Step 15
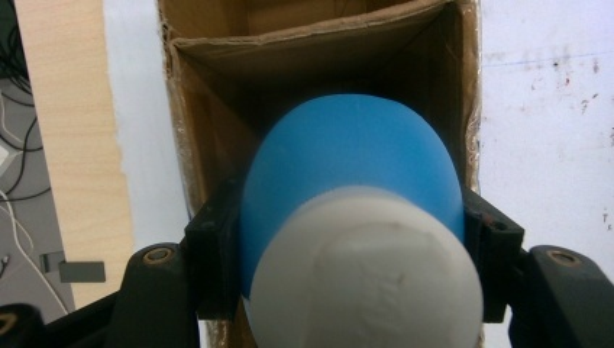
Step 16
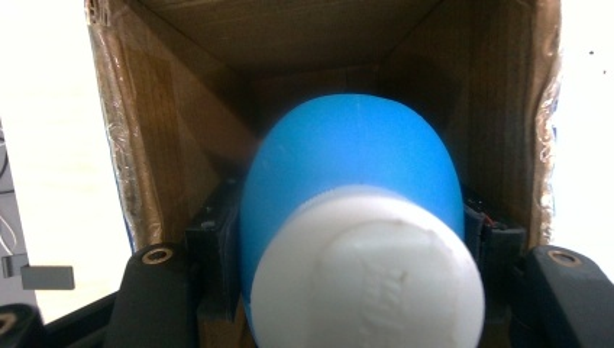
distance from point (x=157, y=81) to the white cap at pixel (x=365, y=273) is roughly 2.9 inches
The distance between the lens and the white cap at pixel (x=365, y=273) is 2.2 inches.
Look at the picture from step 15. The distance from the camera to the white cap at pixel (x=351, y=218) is 2.3 inches.
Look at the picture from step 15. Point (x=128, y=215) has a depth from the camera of 11.8 inches.
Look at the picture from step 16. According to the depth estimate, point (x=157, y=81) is 3.4 inches from the camera.
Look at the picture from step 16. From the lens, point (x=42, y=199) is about 10.5 inches away.
